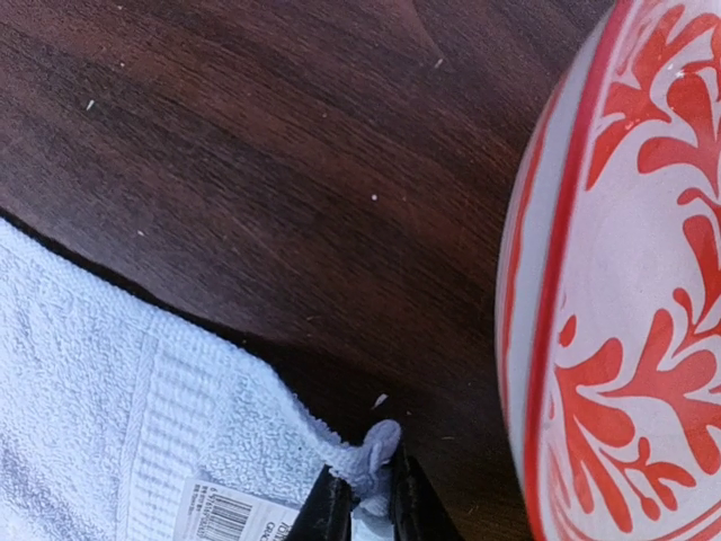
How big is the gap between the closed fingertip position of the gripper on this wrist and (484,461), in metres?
0.032

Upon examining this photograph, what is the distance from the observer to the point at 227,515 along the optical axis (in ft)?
0.284

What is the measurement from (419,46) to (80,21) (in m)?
0.093

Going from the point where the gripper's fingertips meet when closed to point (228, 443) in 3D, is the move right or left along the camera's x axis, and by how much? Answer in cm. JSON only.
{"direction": "left", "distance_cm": 3.6}

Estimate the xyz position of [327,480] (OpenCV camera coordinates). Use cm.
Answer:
(-0.9, 4.8, 7.7)

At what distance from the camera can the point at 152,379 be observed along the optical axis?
0.264 ft

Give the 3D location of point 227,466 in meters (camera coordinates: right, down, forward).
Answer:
(-0.035, 0.050, 0.084)

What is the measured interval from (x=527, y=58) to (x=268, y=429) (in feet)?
0.369

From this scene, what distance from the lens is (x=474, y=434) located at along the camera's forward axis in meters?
0.094

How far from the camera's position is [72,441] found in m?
0.079

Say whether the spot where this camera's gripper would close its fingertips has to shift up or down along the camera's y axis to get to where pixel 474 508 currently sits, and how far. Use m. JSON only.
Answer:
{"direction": "down", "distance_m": 0.019}

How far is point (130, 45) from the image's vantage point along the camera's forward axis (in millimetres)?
72

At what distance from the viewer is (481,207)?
0.279 feet

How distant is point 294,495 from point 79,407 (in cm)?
6.3

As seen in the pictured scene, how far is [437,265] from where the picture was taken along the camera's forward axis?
86 mm

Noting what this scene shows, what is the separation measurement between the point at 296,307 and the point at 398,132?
0.148ft

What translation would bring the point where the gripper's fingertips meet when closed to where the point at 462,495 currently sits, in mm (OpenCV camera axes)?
(27, 12, 4)

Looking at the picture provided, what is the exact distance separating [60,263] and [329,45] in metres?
0.086

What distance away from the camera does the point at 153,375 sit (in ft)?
0.264

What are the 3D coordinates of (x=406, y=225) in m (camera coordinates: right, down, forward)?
(0.009, -0.009, 0.084)

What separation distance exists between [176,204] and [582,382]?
0.101 meters

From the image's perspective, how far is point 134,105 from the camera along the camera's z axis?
0.244 feet
